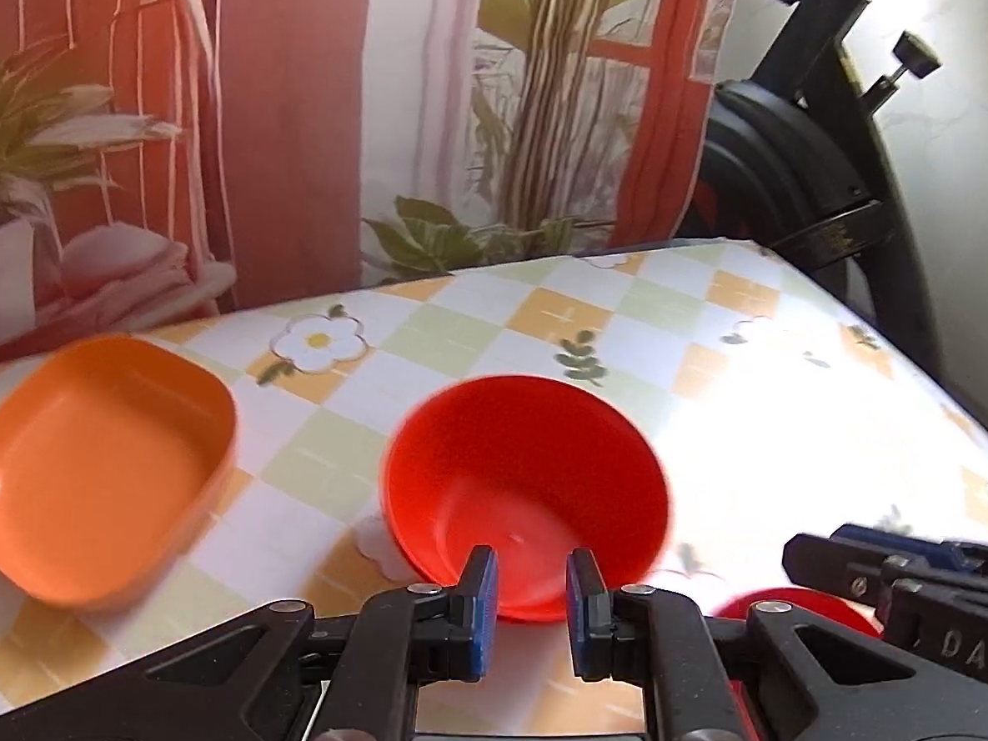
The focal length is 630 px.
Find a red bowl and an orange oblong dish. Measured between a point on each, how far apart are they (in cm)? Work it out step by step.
Red bowl: pixel (528, 468), depth ≈ 30.0 cm
Orange oblong dish: pixel (102, 465), depth ≈ 27.2 cm
Gap in the image plane ≈ 22.3 cm
Depth gap = 30.0 - 27.2 = 2.8 cm
Distance = √(gap in the image plane² + depth gap²) = √(22.3² + 2.8²) = 22.5 cm
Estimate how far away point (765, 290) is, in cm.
48.2
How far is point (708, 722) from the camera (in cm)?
6.3
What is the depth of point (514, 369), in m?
0.372
